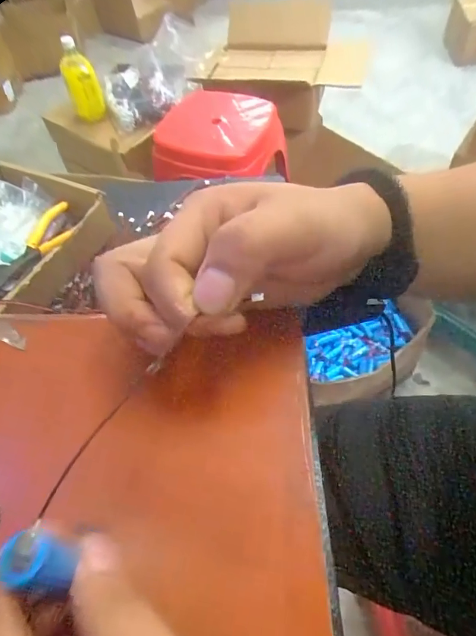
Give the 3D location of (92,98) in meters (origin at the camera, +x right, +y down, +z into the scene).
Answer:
(-0.380, -0.570, 1.115)

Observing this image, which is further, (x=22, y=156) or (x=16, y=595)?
(x=22, y=156)

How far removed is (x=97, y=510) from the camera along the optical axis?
0.181m

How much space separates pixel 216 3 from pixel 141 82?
147.0 cm

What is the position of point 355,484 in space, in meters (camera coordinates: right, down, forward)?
(0.117, 0.166, 0.429)

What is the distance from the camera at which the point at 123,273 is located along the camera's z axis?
181 millimetres

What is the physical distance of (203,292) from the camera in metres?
0.161

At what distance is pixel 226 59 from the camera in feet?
4.086

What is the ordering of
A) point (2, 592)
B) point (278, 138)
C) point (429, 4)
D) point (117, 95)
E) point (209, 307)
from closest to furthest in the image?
1. point (2, 592)
2. point (209, 307)
3. point (278, 138)
4. point (117, 95)
5. point (429, 4)

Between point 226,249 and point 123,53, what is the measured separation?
7.916 ft

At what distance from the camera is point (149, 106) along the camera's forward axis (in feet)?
3.657

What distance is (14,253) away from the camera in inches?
15.12

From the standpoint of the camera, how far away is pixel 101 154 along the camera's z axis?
46.19 inches

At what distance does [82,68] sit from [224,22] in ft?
3.329

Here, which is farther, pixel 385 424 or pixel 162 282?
pixel 385 424

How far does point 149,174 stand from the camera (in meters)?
1.119

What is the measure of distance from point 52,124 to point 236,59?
0.561 m

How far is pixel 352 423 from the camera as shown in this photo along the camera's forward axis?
1.458ft

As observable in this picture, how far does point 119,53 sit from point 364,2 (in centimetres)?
132.4

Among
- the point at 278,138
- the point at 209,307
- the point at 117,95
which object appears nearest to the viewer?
the point at 209,307

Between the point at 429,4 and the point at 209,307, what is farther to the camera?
the point at 429,4

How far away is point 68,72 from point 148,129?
0.224 meters

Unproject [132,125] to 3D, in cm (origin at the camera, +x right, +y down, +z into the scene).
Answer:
(-27.4, -50.0, 111.2)
